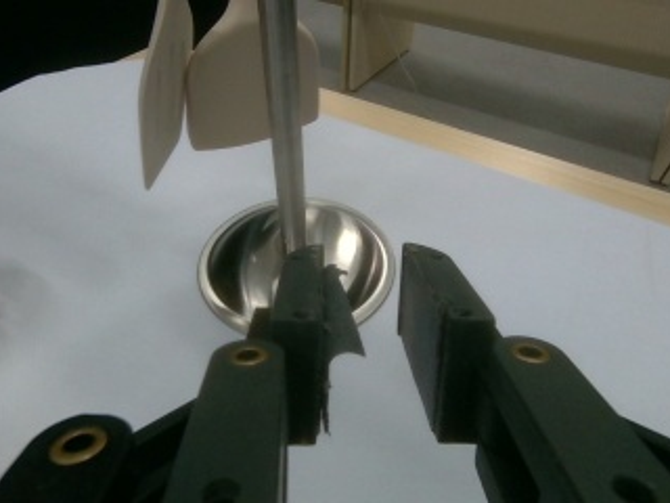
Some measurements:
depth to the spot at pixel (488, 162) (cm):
47.4
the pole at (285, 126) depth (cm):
25.6
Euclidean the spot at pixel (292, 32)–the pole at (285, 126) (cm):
5.1
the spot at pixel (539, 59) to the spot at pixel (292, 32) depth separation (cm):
189.0
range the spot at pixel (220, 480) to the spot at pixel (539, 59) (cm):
244.8
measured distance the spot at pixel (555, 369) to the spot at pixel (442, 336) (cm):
1.8
